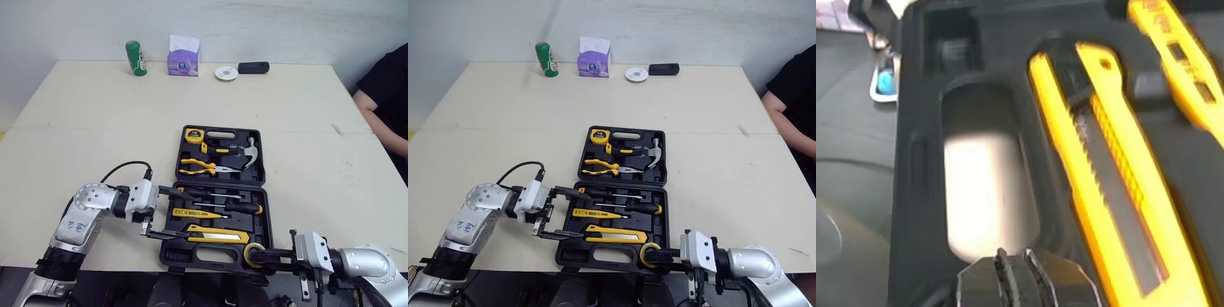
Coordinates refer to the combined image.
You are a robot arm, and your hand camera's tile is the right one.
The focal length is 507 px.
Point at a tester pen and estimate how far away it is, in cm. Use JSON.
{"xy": [1193, 67], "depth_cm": 18.4}
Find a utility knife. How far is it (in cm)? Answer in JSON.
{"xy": [1119, 197], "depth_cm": 14.8}
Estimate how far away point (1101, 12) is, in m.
0.220
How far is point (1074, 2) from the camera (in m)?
0.227
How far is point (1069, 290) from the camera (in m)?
0.075
